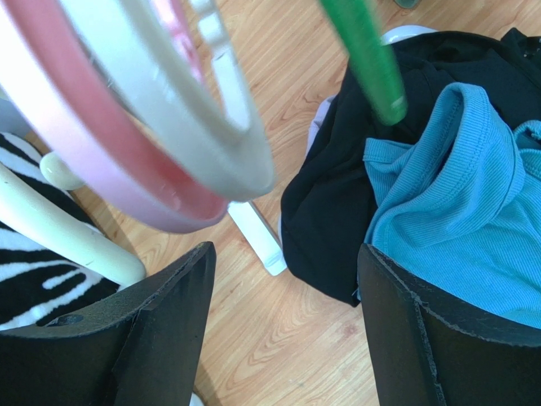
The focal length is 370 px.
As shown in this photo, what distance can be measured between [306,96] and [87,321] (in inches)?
18.34

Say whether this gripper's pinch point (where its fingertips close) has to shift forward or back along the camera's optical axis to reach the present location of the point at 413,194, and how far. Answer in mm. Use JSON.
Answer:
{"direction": "forward", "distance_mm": 116}

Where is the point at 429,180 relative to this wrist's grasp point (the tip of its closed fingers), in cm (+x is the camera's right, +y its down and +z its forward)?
(10.9, -3.7, 11.1)

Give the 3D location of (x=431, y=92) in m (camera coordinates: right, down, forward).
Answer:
(0.131, -0.090, 0.292)

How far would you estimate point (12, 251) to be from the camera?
400 mm

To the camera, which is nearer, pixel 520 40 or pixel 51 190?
pixel 520 40

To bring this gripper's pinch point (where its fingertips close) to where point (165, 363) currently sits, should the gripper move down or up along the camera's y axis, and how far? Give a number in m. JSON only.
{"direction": "down", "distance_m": 0.019}

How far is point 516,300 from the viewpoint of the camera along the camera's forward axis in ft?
0.835

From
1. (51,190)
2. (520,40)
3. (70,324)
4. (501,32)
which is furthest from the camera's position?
(51,190)

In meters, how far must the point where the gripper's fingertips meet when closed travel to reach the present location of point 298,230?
0.183

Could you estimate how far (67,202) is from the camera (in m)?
0.508

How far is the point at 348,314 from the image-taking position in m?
0.432

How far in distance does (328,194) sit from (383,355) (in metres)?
0.223

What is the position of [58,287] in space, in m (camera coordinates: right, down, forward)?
(-0.229, 0.092, 0.404)

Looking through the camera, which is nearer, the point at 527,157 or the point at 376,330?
the point at 376,330

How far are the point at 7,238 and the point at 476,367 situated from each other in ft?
1.554

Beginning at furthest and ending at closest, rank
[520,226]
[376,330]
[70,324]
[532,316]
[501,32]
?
[501,32] → [532,316] → [520,226] → [376,330] → [70,324]

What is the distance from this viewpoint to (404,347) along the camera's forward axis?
0.284 feet

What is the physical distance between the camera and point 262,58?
531 mm

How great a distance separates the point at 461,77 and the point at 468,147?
111 millimetres

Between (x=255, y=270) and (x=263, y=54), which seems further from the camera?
(x=263, y=54)

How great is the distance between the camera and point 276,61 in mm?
523

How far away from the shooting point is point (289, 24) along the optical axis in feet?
1.729

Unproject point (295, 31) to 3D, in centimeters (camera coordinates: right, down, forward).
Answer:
(3.6, -24.5, 52.2)

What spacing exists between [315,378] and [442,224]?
0.904 ft

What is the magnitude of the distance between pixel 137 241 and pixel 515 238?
0.470 m

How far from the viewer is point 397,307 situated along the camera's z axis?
0.094 meters
